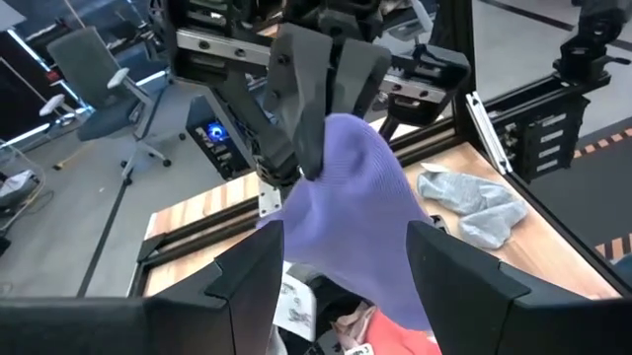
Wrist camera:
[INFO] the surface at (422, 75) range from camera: 8.7 in
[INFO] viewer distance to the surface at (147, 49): 139.0 in
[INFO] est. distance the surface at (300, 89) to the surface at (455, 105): 19.5 in
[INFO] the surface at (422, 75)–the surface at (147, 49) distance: 161.4 in
